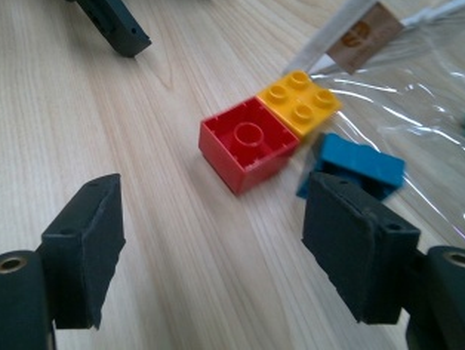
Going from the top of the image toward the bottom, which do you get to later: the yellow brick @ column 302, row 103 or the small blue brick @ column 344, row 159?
The small blue brick.
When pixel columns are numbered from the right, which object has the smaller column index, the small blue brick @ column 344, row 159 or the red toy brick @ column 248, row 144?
The small blue brick.
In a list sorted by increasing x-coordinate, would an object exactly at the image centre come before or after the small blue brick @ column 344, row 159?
Before.
